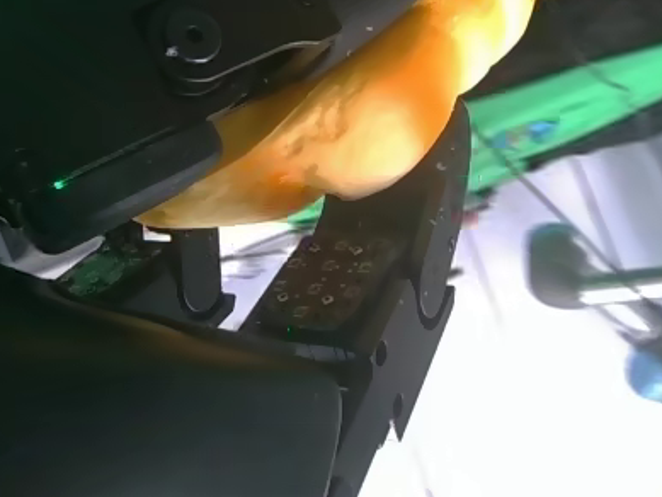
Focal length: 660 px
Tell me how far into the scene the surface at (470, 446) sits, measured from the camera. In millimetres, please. Depth: 2051 mm.
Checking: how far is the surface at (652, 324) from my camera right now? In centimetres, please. Close to 161.4 cm.
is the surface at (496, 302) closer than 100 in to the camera yes
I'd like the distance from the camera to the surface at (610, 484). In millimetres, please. 1982 mm from the camera.
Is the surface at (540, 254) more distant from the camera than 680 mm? yes
